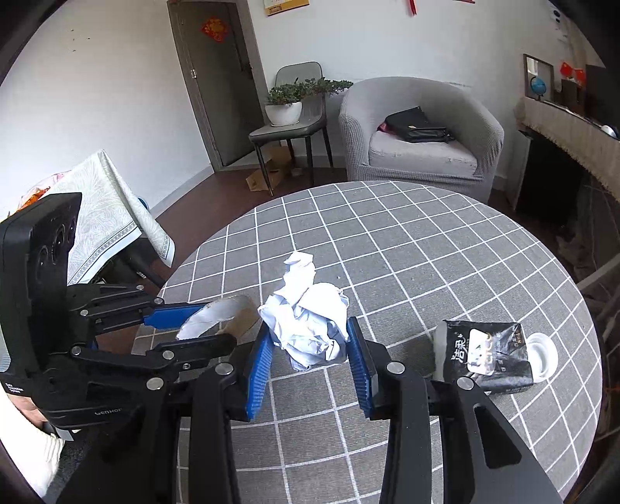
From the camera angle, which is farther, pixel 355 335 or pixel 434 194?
pixel 434 194

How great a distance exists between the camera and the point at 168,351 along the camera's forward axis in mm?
115

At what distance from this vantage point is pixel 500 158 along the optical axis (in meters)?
1.050

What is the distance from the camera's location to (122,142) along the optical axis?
1.248 m

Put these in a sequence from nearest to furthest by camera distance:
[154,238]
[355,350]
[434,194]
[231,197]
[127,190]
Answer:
[355,350] < [434,194] < [127,190] < [154,238] < [231,197]

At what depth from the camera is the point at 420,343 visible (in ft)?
0.500

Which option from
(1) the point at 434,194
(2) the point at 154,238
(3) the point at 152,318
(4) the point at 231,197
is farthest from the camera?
(4) the point at 231,197

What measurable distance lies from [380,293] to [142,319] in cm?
19.1

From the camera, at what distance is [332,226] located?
27.1 cm

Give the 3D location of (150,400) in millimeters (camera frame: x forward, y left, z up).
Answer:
(54, 51, -45)

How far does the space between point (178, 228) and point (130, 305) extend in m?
1.561

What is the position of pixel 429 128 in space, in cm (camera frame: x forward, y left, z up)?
(88.9, -56.4, 62.2)

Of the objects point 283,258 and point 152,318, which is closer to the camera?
point 152,318

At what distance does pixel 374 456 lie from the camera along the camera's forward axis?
0.103 metres

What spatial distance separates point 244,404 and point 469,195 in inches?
43.66

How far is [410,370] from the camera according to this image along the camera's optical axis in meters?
0.073

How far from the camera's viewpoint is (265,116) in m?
2.497

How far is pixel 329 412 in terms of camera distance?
130 millimetres

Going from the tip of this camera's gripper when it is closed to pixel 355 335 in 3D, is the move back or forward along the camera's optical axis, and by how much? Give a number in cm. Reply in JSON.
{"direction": "back", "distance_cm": 3.2}

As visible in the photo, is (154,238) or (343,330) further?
(154,238)

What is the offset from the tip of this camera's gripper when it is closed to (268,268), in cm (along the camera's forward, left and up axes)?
(10.8, 4.2, 2.9)

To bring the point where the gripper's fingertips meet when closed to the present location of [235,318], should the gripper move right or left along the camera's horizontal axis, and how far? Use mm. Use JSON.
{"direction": "left", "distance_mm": 52}

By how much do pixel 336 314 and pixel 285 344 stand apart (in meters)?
0.025

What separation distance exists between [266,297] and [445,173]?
93.7cm

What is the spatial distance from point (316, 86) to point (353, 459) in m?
1.502

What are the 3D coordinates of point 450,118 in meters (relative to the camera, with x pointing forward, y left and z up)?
(0.885, -0.713, 0.724)

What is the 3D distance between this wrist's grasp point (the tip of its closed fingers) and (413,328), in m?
0.086
